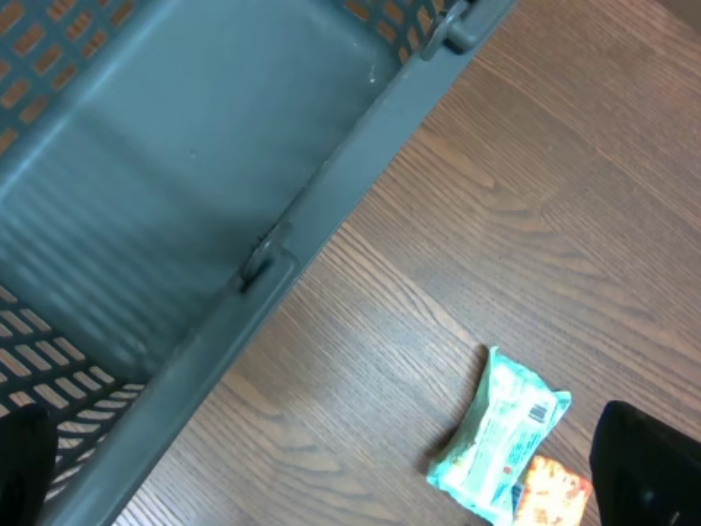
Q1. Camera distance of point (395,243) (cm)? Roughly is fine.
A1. roughly 43 cm

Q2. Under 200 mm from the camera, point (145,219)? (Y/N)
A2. N

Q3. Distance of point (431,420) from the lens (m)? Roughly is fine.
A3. roughly 0.41 m

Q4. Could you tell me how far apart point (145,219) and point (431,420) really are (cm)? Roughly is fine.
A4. roughly 30 cm

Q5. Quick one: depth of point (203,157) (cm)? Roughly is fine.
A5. roughly 40 cm

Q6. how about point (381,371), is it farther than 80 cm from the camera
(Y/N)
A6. N

